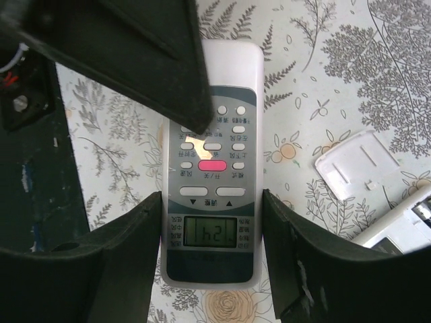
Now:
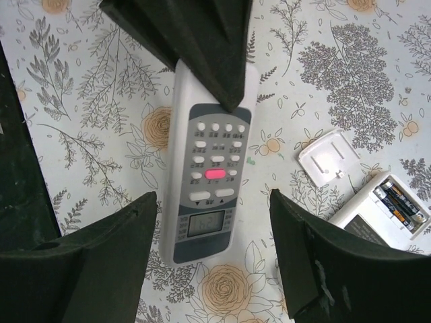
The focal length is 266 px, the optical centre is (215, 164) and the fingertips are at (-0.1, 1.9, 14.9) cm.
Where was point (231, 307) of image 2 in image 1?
out of view
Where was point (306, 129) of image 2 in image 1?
[329, 131]
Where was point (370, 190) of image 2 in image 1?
[407, 207]
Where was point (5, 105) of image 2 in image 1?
[58, 122]
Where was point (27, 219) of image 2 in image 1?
[70, 219]
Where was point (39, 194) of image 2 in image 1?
[77, 198]
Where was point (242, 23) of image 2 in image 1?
[189, 31]
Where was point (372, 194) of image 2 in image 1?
[410, 213]
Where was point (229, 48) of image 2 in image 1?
[176, 65]
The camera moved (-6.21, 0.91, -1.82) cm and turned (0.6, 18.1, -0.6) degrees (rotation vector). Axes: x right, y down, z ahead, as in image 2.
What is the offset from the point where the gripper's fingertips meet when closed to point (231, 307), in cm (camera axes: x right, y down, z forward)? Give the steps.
Match in image 1: out of view, so can't triangulate
Depth by eye ≈ 21.0 cm
Right of the camera = (x - centre x) · depth / focal length = (231 - 215) · 21.0 / 266 = 1.3 cm
Down from the camera = (y - centre y) · depth / focal length = (307 - 164) · 21.0 / 266 = 11.3 cm
From the fingertips = (right, down, depth) - fingertips = (1.3, 11.3, 21.0) - (-0.1, 1.9, 14.9) = (1.4, 9.4, 6.1) cm
If I closed now, would that point be between the fingertips? no
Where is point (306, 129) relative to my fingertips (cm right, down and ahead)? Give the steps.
Match in image 1: (329, 131)
Lens distortion: small
Corrected for the turn = (329, 131) rotated by (-0.6, -18.1, 0.6) degrees = (239, 137)
Parallax in x = 239 - 306 = -67 px
Pixels from centre = 239 - 215 = 24 px
Depth = (focal length · move right - pixels from centre · move ahead) / parallax = (266 · (-6.21) - 24 · (-1.82)) / (-67) = (-1651.86 - (-43.68)) / (-67) = -1608.18 / (-67) = 24.0 cm
Right of the camera = (x - centre x) · depth / focal length = (306 - 215) · 24.0 / 266 = 8.2 cm
Down from the camera = (y - centre y) · depth / focal length = (129 - 164) · 24.0 / 266 = -3.2 cm
From the fingertips = (right, down, depth) - fingertips = (8.2, -3.2, 24.0) - (-0.1, 1.9, 14.9) = (8.3, -5.1, 9.1) cm
If I closed now, would that point be between the fingertips? no
